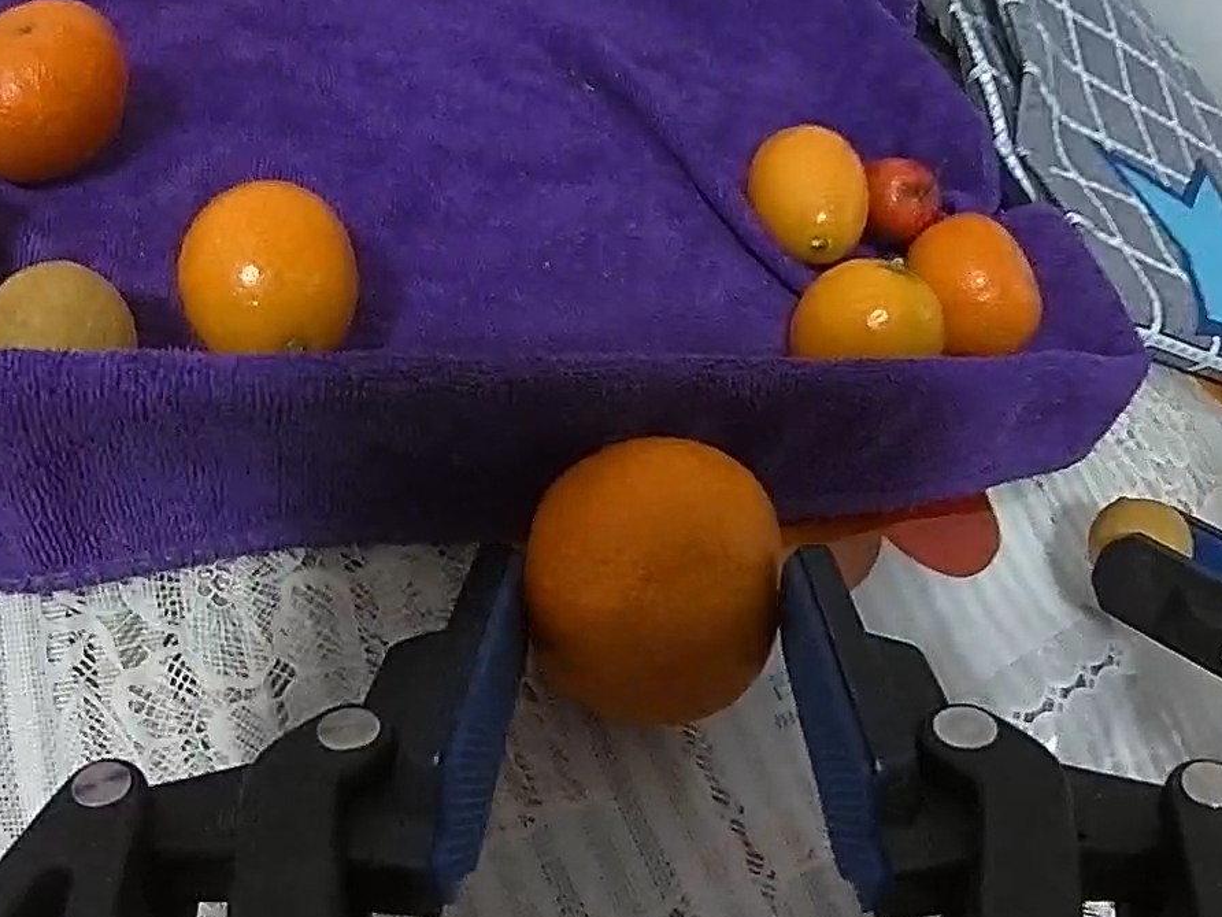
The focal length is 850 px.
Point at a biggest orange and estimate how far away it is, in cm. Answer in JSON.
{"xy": [655, 543], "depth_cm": 10.7}
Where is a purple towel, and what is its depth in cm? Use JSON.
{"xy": [533, 92], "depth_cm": 22.4}
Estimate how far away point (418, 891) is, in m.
0.063
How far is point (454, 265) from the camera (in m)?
0.173
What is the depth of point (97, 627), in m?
0.103
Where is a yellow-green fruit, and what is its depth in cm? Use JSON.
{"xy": [54, 302], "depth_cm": 10.5}
